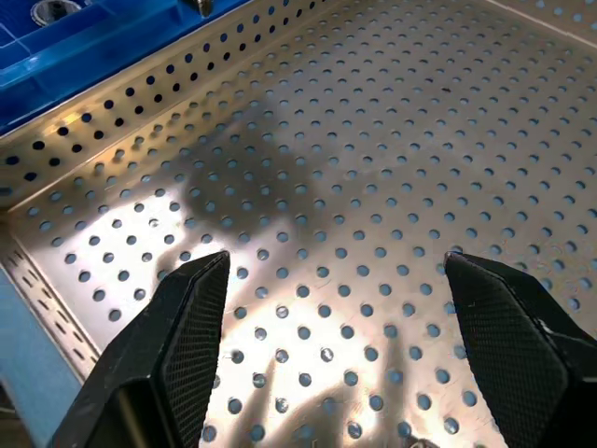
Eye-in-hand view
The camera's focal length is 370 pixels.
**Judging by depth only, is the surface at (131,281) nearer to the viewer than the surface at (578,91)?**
yes

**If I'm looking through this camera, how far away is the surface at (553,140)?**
about 0.238 meters

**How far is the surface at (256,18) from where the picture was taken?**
about 0.264 meters

